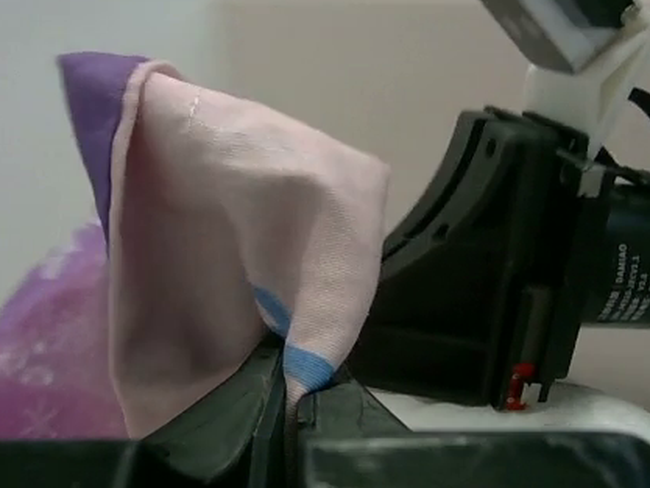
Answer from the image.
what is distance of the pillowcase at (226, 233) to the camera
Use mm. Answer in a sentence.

That's 145 millimetres.

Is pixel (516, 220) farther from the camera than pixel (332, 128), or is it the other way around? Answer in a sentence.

Pixel (332, 128) lies farther out.

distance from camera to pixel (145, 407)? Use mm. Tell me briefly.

160 millimetres.

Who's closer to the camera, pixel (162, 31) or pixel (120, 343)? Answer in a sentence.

The nearer one is pixel (120, 343).

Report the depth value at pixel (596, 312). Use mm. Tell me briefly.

About 212 millimetres.

